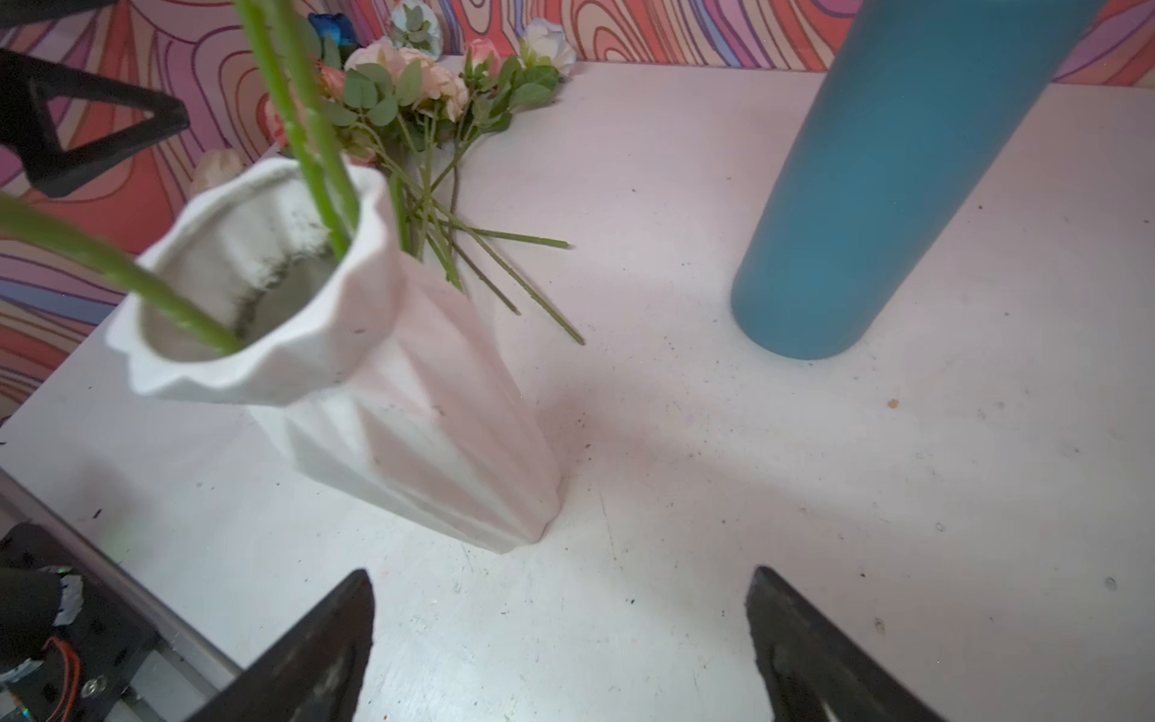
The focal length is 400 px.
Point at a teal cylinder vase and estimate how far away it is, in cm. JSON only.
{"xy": [940, 71], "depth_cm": 15.5}
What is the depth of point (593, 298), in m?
0.377
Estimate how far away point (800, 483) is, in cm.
27.6
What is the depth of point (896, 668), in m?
0.225
